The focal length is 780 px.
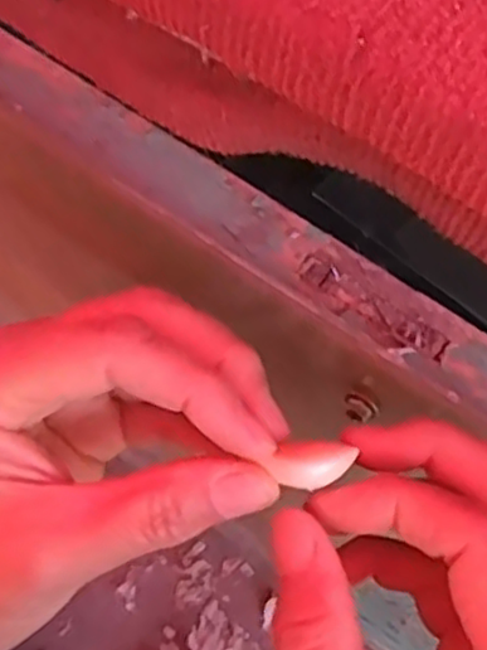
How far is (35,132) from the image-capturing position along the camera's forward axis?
0.924ft

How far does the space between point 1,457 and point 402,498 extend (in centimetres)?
10.5

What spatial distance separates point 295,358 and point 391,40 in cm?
13.4

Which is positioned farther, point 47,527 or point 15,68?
point 15,68

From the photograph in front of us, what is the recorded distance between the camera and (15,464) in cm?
21.5

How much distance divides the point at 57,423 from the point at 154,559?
619mm

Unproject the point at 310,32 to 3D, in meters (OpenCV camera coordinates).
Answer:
(0.015, -0.064, 0.167)

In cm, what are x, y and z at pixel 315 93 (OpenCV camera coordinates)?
(1.7, -5.3, 17.6)

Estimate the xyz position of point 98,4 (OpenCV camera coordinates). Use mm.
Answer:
(-45, -100, 239)

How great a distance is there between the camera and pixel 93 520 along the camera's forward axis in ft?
0.689

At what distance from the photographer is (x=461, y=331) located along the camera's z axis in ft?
0.825

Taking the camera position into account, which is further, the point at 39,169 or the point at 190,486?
the point at 39,169

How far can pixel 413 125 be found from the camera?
164 millimetres

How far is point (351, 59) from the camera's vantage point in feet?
0.537

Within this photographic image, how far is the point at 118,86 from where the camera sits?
0.274m

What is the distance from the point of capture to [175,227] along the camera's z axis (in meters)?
0.261

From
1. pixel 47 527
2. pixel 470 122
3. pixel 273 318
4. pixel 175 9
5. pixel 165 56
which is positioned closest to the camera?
pixel 470 122

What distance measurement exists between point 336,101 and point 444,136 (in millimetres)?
27

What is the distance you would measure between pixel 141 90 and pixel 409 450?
14.9 cm

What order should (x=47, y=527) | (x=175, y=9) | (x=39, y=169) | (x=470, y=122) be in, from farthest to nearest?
(x=39, y=169) → (x=47, y=527) → (x=175, y=9) → (x=470, y=122)

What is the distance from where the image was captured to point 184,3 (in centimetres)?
18.2

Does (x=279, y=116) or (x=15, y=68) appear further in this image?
(x=15, y=68)

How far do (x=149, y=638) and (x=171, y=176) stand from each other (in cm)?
63.3
